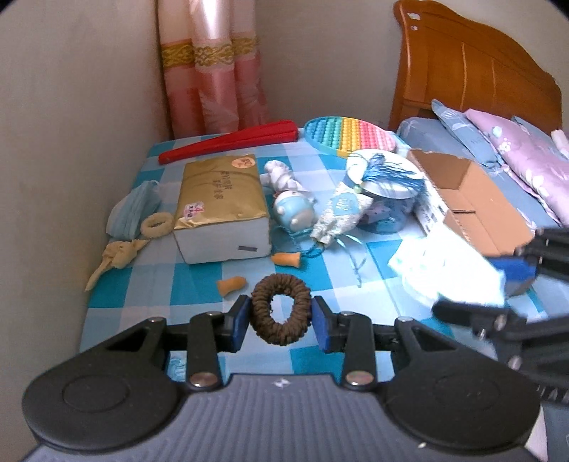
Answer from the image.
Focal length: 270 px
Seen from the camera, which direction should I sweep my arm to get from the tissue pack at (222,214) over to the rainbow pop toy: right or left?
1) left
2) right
2
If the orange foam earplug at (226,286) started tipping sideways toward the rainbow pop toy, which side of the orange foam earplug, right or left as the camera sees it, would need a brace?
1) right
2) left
1
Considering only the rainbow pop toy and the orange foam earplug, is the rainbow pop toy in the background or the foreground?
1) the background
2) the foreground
1
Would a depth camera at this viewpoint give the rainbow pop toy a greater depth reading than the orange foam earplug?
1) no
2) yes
2
